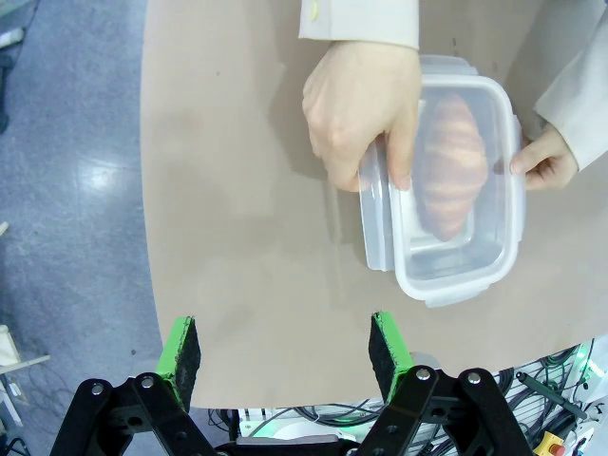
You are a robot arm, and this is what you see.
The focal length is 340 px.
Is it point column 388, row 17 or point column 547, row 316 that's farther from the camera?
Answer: point column 547, row 316
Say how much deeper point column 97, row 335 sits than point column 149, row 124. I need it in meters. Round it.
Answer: around 0.93 meters
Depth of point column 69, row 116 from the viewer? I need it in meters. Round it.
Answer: around 1.00 meters
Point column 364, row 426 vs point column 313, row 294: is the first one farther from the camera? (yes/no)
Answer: yes
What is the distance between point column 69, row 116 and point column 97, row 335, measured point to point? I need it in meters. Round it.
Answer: around 0.88 meters
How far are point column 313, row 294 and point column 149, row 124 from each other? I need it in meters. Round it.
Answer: around 0.24 meters
